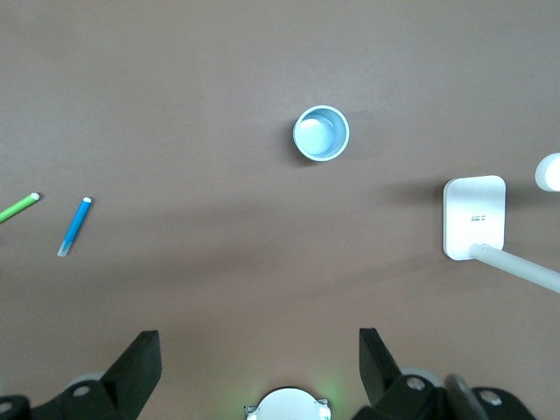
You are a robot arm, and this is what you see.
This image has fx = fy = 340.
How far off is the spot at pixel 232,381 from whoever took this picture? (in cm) 74.5 cm
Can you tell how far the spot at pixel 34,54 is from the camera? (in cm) 60.9 cm
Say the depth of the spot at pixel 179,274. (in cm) 69.5 cm
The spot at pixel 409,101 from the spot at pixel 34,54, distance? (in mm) 697 mm
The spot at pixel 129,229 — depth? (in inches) 26.6 in
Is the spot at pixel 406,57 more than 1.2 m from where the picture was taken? nope
